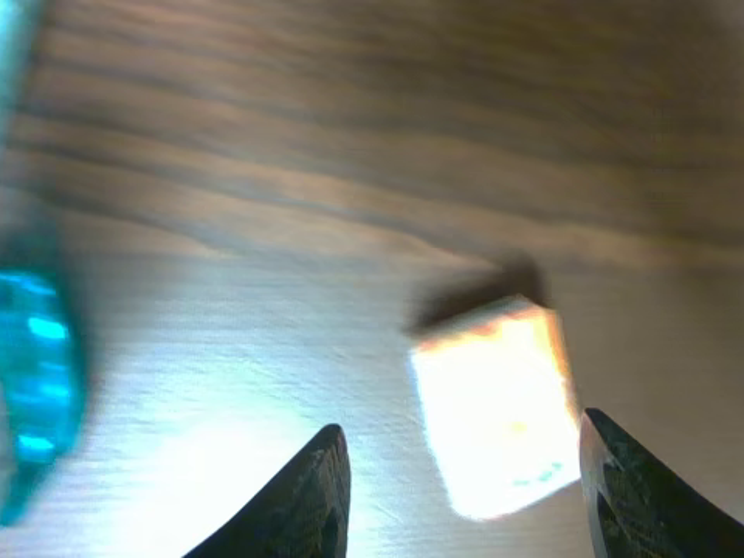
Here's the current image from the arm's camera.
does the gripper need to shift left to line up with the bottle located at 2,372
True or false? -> True.
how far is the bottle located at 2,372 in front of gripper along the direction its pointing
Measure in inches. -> Roughly 2.6in.
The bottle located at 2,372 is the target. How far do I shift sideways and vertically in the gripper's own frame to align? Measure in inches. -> Left 5.9in, down 1.1in.
